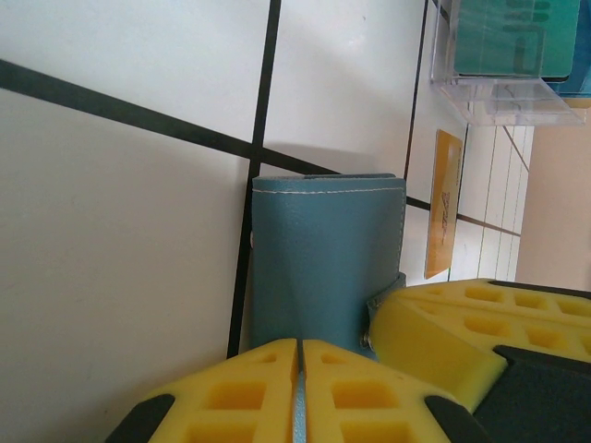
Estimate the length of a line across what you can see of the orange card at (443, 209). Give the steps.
Physical size ≈ 8.6 cm
Opposite edges: (438, 272), (451, 134)
Apparent size = √((451 − 438)² + (272 − 134)²) = 139 px
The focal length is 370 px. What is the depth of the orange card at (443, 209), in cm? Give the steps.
Depth = focal length × physical size ÷ apparent size = 370 × 8.6 ÷ 139 = 22.9 cm
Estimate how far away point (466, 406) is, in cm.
8.2
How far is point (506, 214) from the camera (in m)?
0.432
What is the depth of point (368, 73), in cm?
13.4
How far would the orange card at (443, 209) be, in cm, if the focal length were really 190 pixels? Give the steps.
Depth = focal length × physical size ÷ apparent size = 190 × 8.6 ÷ 139 = 11.8 cm
